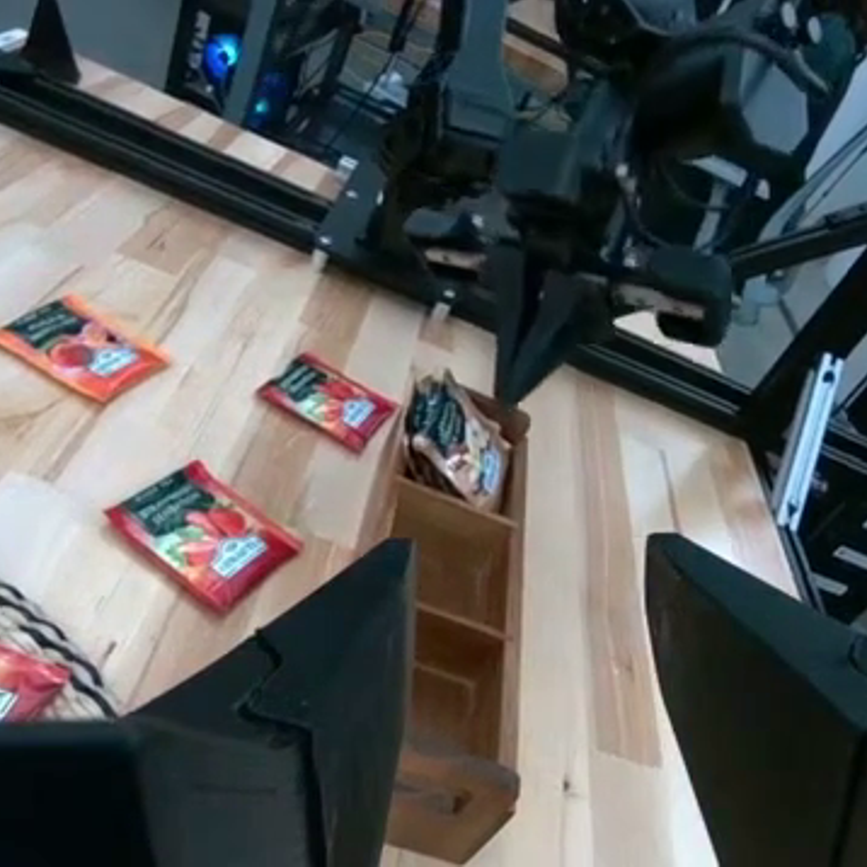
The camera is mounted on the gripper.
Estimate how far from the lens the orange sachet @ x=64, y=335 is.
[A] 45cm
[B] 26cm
A

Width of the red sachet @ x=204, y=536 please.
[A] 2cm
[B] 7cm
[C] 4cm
B

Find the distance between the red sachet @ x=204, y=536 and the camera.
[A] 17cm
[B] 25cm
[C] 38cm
C

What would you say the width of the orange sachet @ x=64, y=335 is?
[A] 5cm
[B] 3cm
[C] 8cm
C

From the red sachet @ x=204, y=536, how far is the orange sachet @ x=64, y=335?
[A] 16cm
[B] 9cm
A

